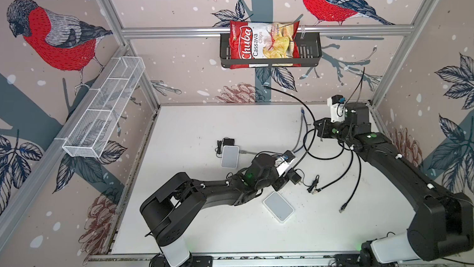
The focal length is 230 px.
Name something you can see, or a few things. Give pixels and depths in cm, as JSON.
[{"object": "black adapter with bundled cord", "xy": [226, 141], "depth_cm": 105.1}, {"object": "red cassava chips bag", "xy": [248, 39], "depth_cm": 90.7}]
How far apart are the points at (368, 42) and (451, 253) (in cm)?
85.8
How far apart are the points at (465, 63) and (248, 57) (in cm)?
72.7
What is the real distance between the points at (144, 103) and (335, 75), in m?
0.999
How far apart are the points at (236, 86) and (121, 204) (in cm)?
75.1
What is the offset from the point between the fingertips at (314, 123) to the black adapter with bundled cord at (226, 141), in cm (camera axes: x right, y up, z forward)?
-35.6, -8.4, 18.3
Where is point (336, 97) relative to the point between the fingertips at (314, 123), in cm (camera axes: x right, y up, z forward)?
4.6, 8.6, -10.0
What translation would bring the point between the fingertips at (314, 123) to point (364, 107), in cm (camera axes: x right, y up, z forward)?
8.3, 4.4, -22.0
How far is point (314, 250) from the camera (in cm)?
78.5
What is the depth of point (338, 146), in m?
0.770
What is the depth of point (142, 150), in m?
1.115
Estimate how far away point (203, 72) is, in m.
1.154
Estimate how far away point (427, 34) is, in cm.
94.2
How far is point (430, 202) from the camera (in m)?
0.435
